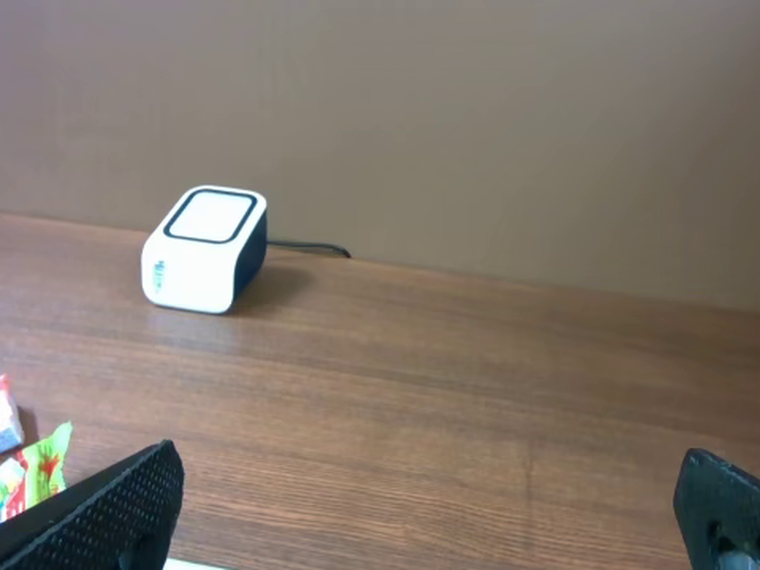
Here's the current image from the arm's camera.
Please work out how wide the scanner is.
~11 cm
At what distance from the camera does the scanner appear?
~47 cm
